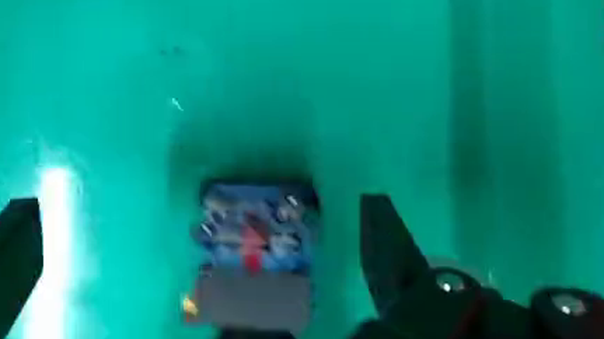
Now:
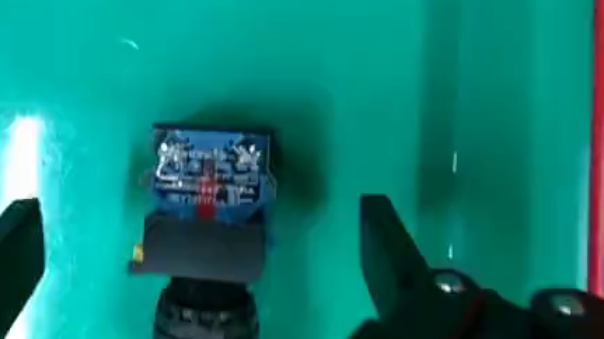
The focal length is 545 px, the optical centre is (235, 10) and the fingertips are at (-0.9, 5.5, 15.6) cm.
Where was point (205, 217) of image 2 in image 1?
[250, 267]
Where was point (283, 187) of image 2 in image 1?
[322, 234]
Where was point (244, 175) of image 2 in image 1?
[285, 225]
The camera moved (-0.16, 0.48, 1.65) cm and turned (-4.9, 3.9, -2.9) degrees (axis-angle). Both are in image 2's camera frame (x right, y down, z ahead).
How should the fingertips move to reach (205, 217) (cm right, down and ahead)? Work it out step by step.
Same point in image 1: (250, 267)
Lens distortion: small
Without the rotation = (250, 267) rotated by (4.9, -3.9, 2.9) degrees = (202, 212)
Disparity in y = 212 − 217 = -5 px, too small to triangulate
Estimated depth ≈ 14.5 cm
Right of the camera = (x − centre x) × depth / focal length = (205 − 235) × 14.5 / 545 = -0.8 cm
Down from the camera = (y − centre y) × depth / focal length = (217 − 10) × 14.5 / 545 = 5.5 cm
From the fingertips = (right, down, depth) − fingertips = (-0.8, 5.5, 14.5) − (-0.9, 5.5, 15.6) = (0.1, 0.0, -1.1) cm
Would the fingertips close on that exact spot? yes
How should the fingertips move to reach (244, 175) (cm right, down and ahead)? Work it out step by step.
Same point in image 1: (285, 225)
Lens distortion: small
Without the rotation = (285, 225) rotated by (4.9, -3.9, 2.9) degrees = (237, 173)
Disparity in x = 237 − 244 = -7 px, too small to triangulate
Estimated depth ≈ 14.7 cm
Right of the camera = (x − centre x) × depth / focal length = (244 − 235) × 14.7 / 545 = 0.2 cm
Down from the camera = (y − centre y) × depth / focal length = (175 − 10) × 14.7 / 545 = 4.5 cm
From the fingertips = (right, down, depth) − fingertips = (0.2, 4.5, 14.7) − (-0.9, 5.5, 15.6) = (1.1, -1.0, -0.9) cm
Would the fingertips close on that exact spot? maybe
